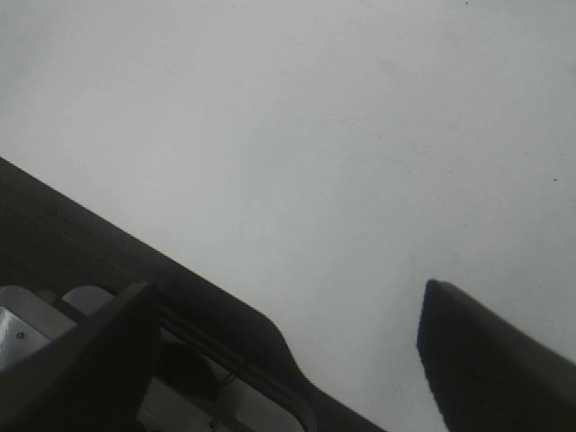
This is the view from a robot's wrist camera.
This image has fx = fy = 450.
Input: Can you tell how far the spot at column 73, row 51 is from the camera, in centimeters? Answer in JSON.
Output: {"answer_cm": 41.9}
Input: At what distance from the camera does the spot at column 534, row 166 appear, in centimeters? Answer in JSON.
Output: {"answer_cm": 33.2}
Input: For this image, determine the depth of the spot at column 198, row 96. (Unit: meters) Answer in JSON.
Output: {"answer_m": 0.389}
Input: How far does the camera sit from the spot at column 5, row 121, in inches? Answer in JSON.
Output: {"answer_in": 16.4}
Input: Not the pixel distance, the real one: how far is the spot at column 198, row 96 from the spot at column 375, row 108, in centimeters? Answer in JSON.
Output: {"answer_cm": 15.1}
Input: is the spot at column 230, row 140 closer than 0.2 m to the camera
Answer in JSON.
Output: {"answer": false}
